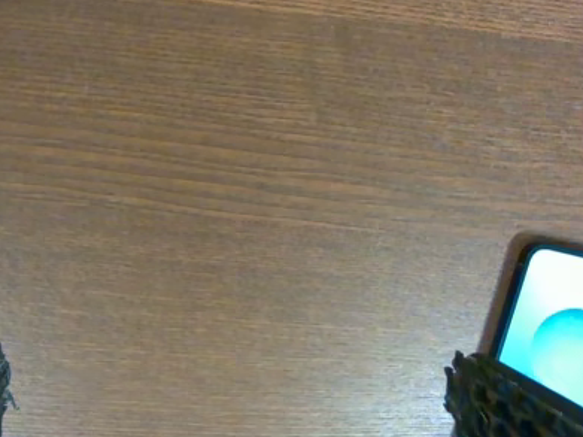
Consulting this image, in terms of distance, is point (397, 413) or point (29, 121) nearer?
point (29, 121)

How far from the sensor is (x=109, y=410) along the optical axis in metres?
0.251

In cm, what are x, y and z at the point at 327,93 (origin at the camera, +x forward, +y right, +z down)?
(24.7, 1.7, -6.4)

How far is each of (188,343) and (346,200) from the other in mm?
112

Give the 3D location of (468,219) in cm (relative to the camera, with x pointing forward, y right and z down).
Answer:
(26.9, 9.3, 0.1)

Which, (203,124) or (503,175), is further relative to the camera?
(503,175)

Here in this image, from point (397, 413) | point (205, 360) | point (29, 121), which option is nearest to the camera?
point (29, 121)

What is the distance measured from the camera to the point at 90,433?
0.824 feet

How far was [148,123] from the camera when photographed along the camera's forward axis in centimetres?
23.5

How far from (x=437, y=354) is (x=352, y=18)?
0.602ft

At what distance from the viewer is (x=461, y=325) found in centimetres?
27.6

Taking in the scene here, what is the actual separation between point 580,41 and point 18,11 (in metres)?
0.285

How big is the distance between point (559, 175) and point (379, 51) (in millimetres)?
118

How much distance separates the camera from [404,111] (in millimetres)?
255

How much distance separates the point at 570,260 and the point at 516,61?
0.353 feet

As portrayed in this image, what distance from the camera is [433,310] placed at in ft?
0.894

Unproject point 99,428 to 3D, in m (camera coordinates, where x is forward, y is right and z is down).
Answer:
(0.252, -0.103, 0.113)

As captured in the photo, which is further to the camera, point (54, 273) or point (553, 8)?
point (553, 8)

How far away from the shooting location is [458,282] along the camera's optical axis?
10.73 inches

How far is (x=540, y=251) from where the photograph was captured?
0.270 metres

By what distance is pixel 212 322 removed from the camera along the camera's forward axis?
0.832 feet

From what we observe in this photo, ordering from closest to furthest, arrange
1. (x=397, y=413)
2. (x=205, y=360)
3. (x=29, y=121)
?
(x=29, y=121) < (x=205, y=360) < (x=397, y=413)

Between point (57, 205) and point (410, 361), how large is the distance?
20.5 cm
